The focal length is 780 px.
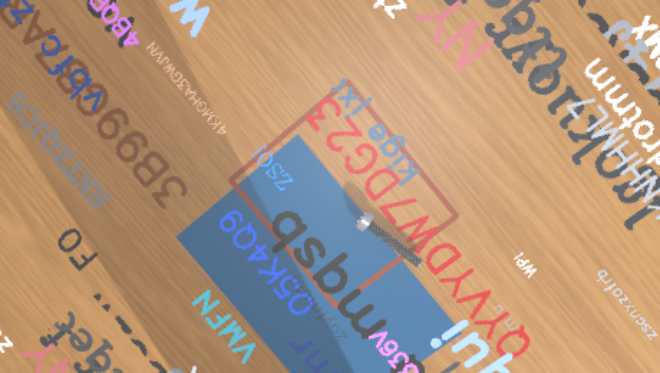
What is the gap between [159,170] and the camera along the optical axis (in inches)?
15.12

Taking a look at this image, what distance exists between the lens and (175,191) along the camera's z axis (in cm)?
38.5

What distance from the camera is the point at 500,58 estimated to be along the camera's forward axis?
36.7cm

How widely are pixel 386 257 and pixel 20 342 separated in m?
0.202

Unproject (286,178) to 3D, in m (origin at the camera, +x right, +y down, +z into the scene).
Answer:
(-0.022, -0.004, 0.381)

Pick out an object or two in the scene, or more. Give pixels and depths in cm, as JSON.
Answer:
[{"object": "bolt", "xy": [386, 238], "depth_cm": 37.5}]

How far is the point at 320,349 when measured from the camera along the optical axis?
0.392m

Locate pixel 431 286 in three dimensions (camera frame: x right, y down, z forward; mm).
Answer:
(49, 49, 384)

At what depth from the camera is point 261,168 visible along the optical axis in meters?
0.381

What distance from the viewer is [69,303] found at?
0.397 m

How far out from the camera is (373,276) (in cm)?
38.5

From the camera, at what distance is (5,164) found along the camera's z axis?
1.276 ft
